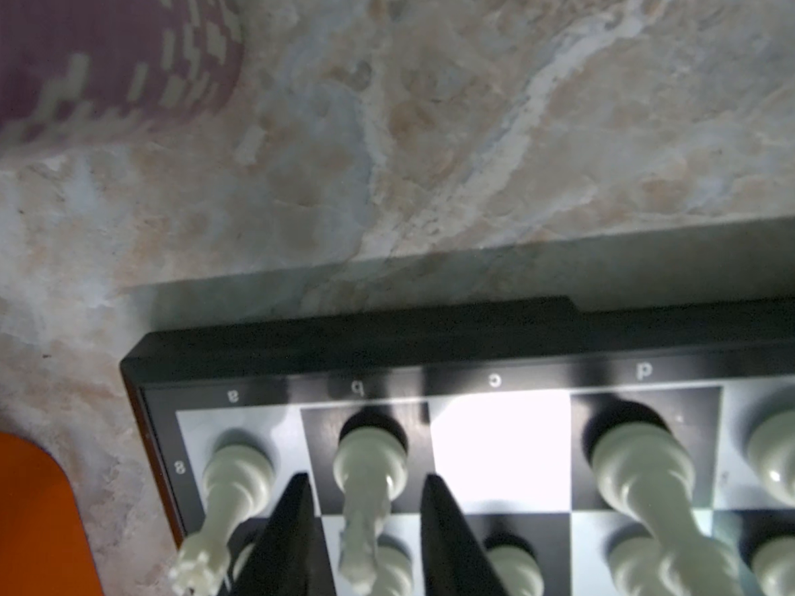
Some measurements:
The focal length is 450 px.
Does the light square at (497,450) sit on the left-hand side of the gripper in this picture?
no
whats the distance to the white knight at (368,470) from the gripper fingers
around 0.4 in
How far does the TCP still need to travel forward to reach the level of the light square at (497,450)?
around 0.5 in
